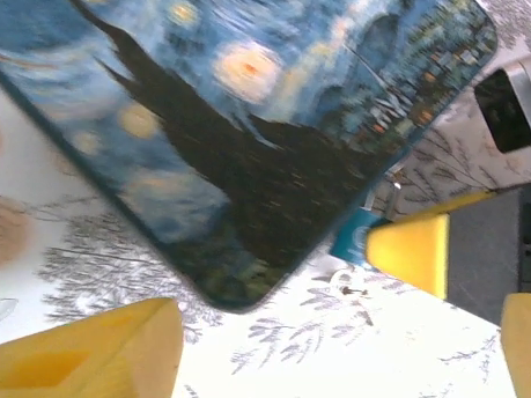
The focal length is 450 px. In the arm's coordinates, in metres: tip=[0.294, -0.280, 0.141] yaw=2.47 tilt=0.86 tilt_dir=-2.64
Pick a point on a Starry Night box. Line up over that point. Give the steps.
Starry Night box: pixel (233, 54)
Spot straight below the gripper: (228, 310)
Gap right in the image: about -0.018 m
Gap up in the image: about 0.084 m
Image right, in the arm's axes = (cos(yaw), sin(yaw)) = (cos(2.47), sin(2.47)) = (-0.783, 0.622)
Image up, in the arm's axes = (-sin(yaw), cos(yaw)) = (-0.622, -0.783)
Move = gap right * image right + gap up * image up = -0.018 * (-0.783, 0.622) + 0.084 * (-0.622, -0.783) = (-0.038, -0.077) m
Target = tip + move = (0.294, -0.280) + (-0.038, -0.077) = (0.256, -0.357) m
Length of the move = sqrt((-0.038)^2 + (-0.077)^2) = 0.086 m
Lined up before moving (within 0.02 m)? 0.086 >= 0.02, so no
